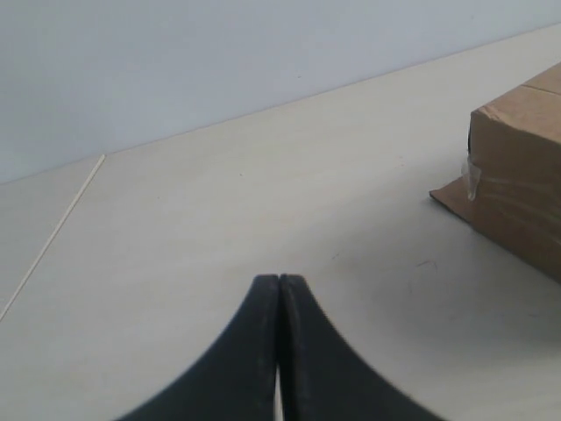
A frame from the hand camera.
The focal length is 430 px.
### If I drew a straight line from the box near x=521, y=175 to the spot at pixel x=327, y=77, how long would it be? Report lengths in inches. Return JSON.
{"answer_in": 16.0}

### Is the spot at pixel x=430, y=268 at a shallower depth than the box near x=521, y=175? Return JSON.
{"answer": false}

### I need to know which of the spot at pixel x=66, y=88 and the spot at pixel x=312, y=224 is farther from the camera. Return JSON.
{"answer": "spot at pixel x=66, y=88"}

### farther from camera: the spot at pixel x=311, y=153 than the spot at pixel x=478, y=193? Return JSON.
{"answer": true}

### I'd like the distance from the camera to the spot at pixel x=311, y=166. Report lengths in inches. Return JSON.
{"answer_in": 19.5}

### Please give distance of the spot at pixel x=311, y=153 from the spot at pixel x=66, y=88. Report lengths in inches. Return JSON.
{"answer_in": 14.9}

### How far is the spot at pixel x=327, y=77 from where the picture was taken? Report lengths in inches. Return JSON.
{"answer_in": 25.2}

